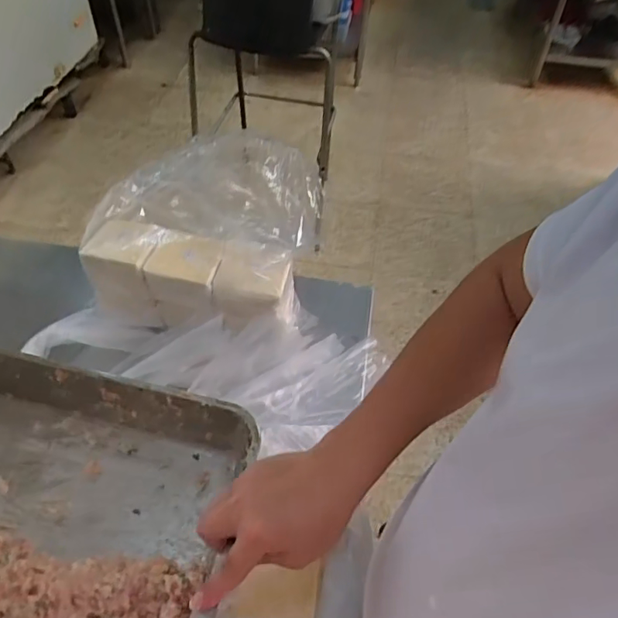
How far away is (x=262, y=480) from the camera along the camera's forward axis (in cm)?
43.5

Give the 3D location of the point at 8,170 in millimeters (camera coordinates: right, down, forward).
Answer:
(-1327, -610, 2310)

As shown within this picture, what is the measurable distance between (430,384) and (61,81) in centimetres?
265.0

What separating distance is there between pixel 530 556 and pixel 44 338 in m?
0.644

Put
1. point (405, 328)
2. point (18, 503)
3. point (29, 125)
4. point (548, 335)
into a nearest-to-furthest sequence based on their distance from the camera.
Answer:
point (548, 335) < point (18, 503) < point (405, 328) < point (29, 125)

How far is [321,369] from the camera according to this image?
0.750 metres

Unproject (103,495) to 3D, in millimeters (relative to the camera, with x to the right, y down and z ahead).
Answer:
(-251, 227, 638)

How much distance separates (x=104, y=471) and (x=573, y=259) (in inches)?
23.04

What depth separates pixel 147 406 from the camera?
66.2 cm

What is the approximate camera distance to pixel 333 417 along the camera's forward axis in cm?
69.5

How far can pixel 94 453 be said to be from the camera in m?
0.669

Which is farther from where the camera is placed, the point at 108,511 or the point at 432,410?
the point at 108,511

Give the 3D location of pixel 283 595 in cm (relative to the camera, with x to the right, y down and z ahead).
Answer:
(-2.7, 31.3, 57.1)

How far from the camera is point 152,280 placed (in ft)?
2.343

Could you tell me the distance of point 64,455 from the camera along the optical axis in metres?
0.666

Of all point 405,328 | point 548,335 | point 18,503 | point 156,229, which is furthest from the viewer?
point 405,328

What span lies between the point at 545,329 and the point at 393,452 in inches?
7.02

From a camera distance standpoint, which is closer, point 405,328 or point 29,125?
point 405,328

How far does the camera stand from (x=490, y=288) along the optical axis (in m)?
0.476

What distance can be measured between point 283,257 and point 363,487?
0.363m

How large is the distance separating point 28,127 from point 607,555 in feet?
9.069

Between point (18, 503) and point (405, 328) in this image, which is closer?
point (18, 503)

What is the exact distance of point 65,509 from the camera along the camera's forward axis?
62.4 centimetres
